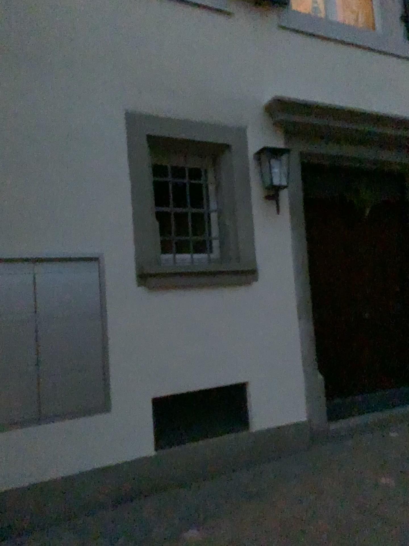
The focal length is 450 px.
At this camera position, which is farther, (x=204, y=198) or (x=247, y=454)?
(x=204, y=198)

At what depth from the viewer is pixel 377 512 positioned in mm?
2562

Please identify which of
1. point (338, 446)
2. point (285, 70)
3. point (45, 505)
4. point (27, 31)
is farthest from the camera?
point (285, 70)

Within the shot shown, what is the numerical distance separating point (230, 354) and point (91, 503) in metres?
1.33

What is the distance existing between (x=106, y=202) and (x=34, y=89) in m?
0.84

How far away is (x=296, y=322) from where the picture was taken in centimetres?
366

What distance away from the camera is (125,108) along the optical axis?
3180 millimetres

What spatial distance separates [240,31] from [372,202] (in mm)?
1963

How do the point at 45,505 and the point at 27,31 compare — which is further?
the point at 27,31

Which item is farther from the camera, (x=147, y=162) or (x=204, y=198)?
(x=204, y=198)

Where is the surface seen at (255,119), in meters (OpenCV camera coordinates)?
(0.42, -1.20, 3.67)

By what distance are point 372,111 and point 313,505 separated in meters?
3.37

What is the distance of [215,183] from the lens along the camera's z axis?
3643 millimetres

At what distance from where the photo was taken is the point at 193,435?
330 cm

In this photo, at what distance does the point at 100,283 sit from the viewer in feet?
9.69

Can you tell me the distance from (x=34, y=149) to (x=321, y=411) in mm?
2946

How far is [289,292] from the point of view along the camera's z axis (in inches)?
145

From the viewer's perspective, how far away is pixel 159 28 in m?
3.35

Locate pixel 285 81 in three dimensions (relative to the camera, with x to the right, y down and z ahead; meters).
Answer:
(0.70, -1.58, 3.83)

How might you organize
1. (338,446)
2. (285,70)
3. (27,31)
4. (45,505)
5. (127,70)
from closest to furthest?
(45,505) < (27,31) < (127,70) < (338,446) < (285,70)

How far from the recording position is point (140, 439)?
2.98 meters

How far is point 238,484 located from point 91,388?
1167 millimetres

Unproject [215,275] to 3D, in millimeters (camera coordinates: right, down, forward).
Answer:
(85, 60, 3332)
